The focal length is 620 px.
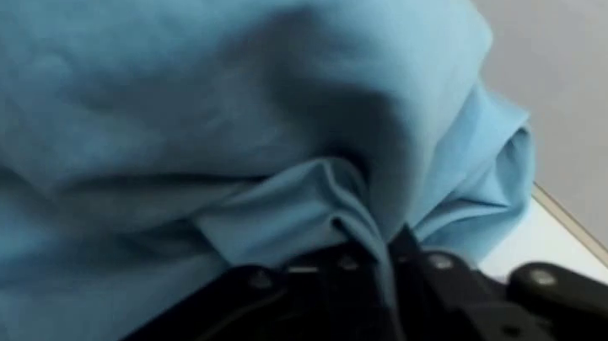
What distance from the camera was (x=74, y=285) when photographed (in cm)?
13.3

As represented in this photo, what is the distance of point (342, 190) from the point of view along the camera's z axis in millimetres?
127

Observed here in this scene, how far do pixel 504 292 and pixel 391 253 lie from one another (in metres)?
0.024

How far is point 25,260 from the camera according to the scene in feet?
0.429

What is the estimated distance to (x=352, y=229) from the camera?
0.418 ft

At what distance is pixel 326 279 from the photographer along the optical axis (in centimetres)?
12.4

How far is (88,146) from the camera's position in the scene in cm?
12.0

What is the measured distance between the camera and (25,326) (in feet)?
0.429

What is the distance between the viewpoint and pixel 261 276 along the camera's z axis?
120 millimetres

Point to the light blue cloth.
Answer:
(131,61)

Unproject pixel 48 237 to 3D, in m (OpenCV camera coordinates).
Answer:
(-0.056, 0.015, 0.131)

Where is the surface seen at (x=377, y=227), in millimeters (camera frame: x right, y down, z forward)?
(16, 12, 137)
